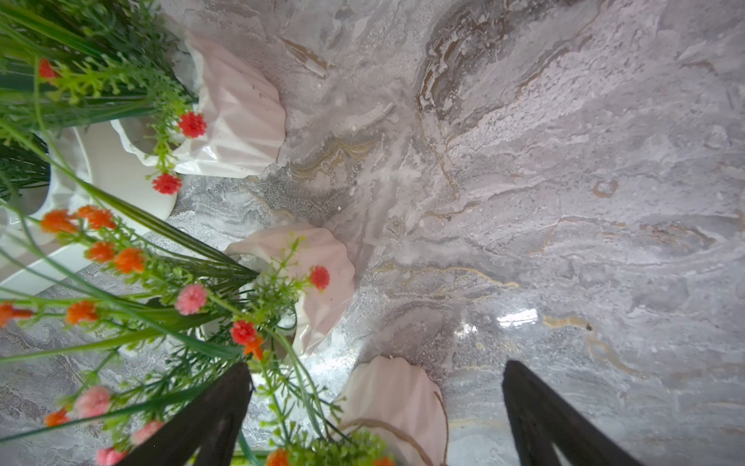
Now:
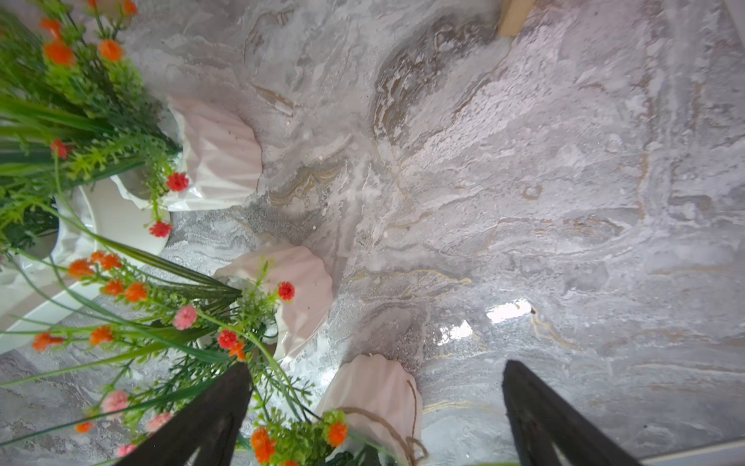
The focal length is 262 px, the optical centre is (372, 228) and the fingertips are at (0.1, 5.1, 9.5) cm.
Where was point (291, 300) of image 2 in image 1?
[325, 289]
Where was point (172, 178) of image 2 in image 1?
[186, 119]
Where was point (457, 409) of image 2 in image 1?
[485, 428]
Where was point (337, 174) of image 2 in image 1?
[372, 149]
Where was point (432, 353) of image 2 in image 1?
[463, 363]
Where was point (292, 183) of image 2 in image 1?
[318, 156]
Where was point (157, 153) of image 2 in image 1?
[168, 91]
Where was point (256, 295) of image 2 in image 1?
[277, 279]
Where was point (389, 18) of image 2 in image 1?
out of view
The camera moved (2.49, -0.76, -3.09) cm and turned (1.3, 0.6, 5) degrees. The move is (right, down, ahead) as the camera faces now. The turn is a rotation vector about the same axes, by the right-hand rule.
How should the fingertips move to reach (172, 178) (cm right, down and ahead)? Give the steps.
Match in image 1: (186, 119)
Lens distortion: small
Without the rotation = (186, 119) rotated by (-1.3, -0.6, -5) degrees = (175, 142)
Parallax in y = 142 - 178 = -36 px
Pixels from centre = 142 - 228 = -86 px
Depth = (focal length * move down - pixels from centre * move ahead) / parallax = (262 * (-0.76) - (-86) * (-3.09)) / (-36) = (-199.12 - 265.74) / (-36) = -464.86 / (-36) = 12.9 cm
Right of the camera ~ -9.9 cm
Down from the camera ~ -2.3 cm
From the fingertips = (right, down, depth) - fingertips = (-9.9, -2.3, 12.9) - (0.1, 5.1, 9.5) = (-10.0, -7.4, 3.4) cm
Would the fingertips close on that exact spot? no
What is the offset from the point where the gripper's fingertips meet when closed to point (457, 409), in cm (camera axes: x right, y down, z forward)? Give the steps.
Match in image 1: (485, 428)
Lens distortion: small
Without the rotation = (485, 428) rotated by (-1.3, -0.6, -5) degrees = (501, 426)
Parallax in x = 501 - 457 = 44 px
Pixels from centre = 501 - 372 = 129 px
Depth = (focal length * move right - pixels from centre * move ahead) / parallax = (262 * 2.49 - 129 * (-3.09)) / 44 = (652.38 - (-398.61)) / 44 = 1050.99 / 44 = 23.9 cm
Right of the camera ~ 7.7 cm
Down from the camera ~ 15.4 cm
From the fingertips = (right, down, depth) - fingertips = (7.7, 15.4, 23.9) - (0.1, 5.1, 9.5) = (7.6, 10.3, 14.4) cm
Would the fingertips close on that exact spot? no
